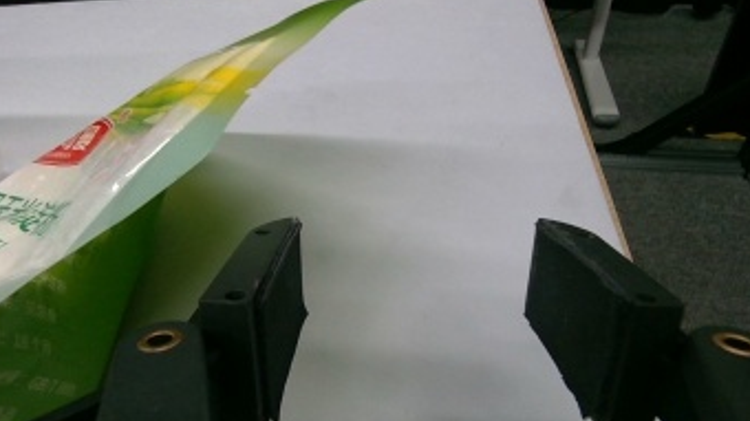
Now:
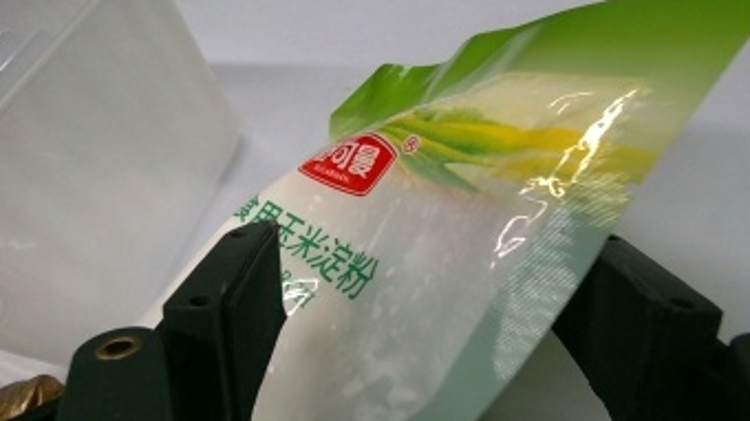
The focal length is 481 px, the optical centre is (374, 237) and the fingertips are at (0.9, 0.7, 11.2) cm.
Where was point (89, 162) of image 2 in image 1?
out of view
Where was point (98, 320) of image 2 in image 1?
out of view
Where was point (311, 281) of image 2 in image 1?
[8, 235]
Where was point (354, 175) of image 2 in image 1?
[76, 150]
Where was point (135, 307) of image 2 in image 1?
out of view
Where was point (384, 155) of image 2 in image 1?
[103, 129]
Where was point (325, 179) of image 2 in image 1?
[52, 161]
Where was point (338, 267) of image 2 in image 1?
[39, 220]
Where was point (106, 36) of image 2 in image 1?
out of view
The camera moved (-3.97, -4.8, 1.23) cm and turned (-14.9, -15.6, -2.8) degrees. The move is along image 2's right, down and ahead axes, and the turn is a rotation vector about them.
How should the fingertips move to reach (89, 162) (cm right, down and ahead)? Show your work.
Same point in image 1: out of view, so can't triangulate
Estimated depth ≈ 15.1 cm
Right of the camera = (x − centre x) × depth ÷ focal length = (89 − 374) × 15.1 ÷ 481 = -8.9 cm
Down from the camera = (y − centre y) × depth ÷ focal length = (162 − 237) × 15.1 ÷ 481 = -2.4 cm
From the fingertips = (right, down, depth) − fingertips = (-8.9, -2.4, 15.1) − (0.9, 0.7, 11.2) = (-9.8, -3.1, 3.9) cm
Between the fingers? no
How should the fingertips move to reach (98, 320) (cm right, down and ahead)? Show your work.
Same point in image 1: out of view, so can't triangulate
Estimated depth ≈ 16.6 cm
Right of the camera = (x − centre x) × depth ÷ focal length = (98 − 374) × 16.6 ÷ 481 = -9.5 cm
Down from the camera = (y − centre y) × depth ÷ focal length = (320 − 237) × 16.6 ÷ 481 = 2.9 cm
From the fingertips = (right, down, depth) − fingertips = (-9.5, 2.9, 16.6) − (0.9, 0.7, 11.2) = (-10.4, 2.2, 5.4) cm
Between the fingers? no
